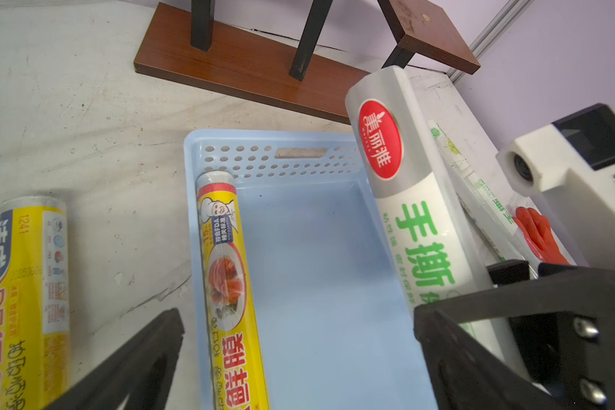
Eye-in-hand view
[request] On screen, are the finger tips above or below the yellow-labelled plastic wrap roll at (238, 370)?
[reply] above
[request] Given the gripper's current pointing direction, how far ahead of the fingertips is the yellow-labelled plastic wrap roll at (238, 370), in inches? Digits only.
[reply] 1.9
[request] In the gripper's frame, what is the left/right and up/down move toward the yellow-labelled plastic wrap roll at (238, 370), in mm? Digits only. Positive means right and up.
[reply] [-52, -119]
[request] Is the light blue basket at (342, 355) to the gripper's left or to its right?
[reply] right
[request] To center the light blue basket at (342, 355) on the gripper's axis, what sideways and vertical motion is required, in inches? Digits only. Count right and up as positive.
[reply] [1.5, -7.0]
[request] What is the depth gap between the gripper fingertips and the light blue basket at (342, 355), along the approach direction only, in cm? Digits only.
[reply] 9.4
